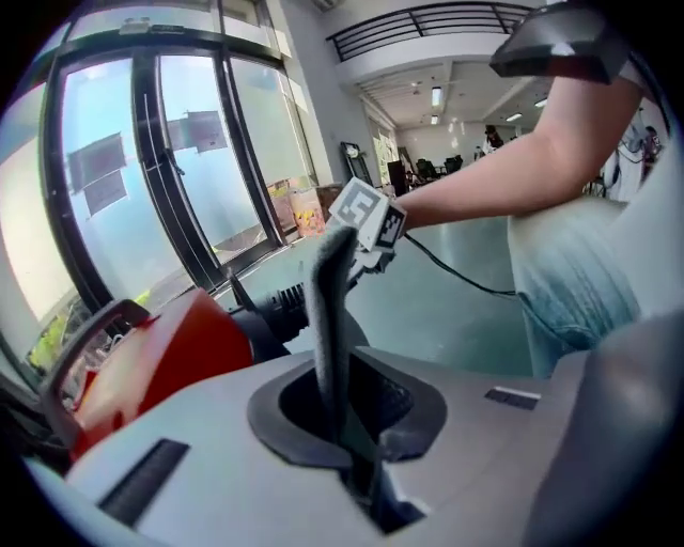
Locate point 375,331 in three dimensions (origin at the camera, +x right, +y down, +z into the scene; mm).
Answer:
(121, 191, 500)

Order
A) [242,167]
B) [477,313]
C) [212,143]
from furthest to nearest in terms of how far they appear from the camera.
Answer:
[242,167] → [212,143] → [477,313]

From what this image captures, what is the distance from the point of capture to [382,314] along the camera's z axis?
0.556m

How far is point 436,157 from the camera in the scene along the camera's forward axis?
4.124 meters

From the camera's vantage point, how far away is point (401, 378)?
6.8cm

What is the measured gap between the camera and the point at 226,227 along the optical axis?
3.913 ft

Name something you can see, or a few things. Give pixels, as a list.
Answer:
- vacuum [160, 358]

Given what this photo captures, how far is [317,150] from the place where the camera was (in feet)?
5.795

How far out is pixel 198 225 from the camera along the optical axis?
0.968m

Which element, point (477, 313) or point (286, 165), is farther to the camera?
point (286, 165)

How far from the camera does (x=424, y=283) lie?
0.637m

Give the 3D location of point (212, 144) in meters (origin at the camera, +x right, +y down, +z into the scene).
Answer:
(-1.054, -1.077, 0.921)

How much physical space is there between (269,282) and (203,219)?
0.778 meters

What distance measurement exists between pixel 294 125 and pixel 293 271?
6.443ft

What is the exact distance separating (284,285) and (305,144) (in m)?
1.933

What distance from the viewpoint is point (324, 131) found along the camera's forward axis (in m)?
1.679

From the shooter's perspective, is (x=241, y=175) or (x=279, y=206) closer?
(x=241, y=175)

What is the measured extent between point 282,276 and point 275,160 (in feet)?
4.566
